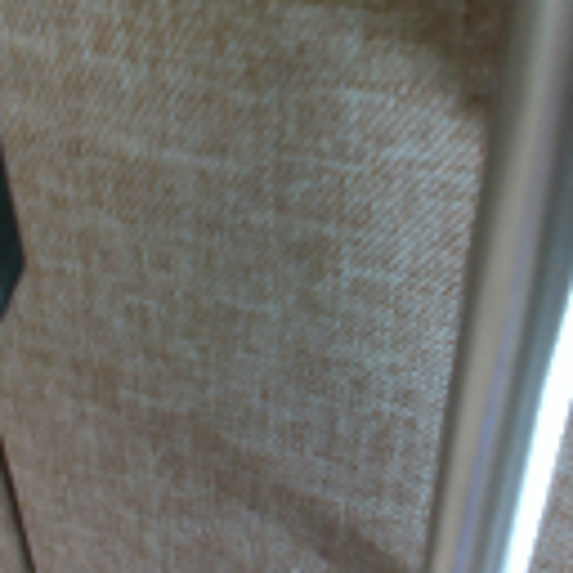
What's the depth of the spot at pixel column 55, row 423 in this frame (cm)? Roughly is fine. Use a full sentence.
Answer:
The spot at pixel column 55, row 423 sits 13 cm from the camera.
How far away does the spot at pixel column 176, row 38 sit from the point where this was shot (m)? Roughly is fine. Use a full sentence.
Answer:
The depth of the spot at pixel column 176, row 38 is 0.08 m.
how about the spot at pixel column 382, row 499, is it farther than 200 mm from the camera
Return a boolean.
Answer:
false
